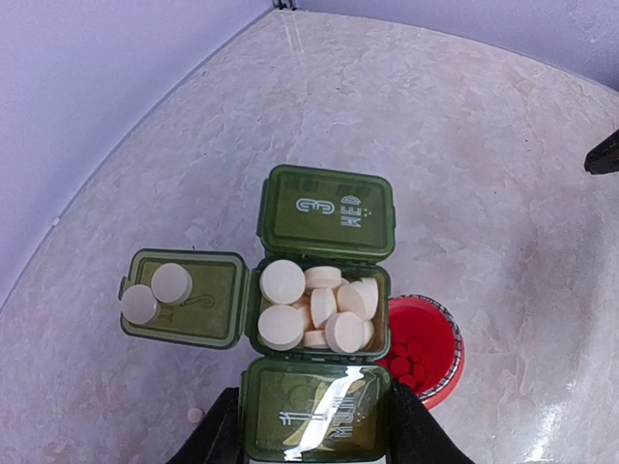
Looking at this photo, is point <399, 370> or point <133, 418> farther from where the picture was taken?
point <133, 418>
Looking at this photo, is point <392, 61> or point <109, 338> farther from where the picture was taken?
point <392, 61>
Looking at this photo, is point <132, 354> or point <31, 236> farther from where the picture was taken?
point <31, 236>
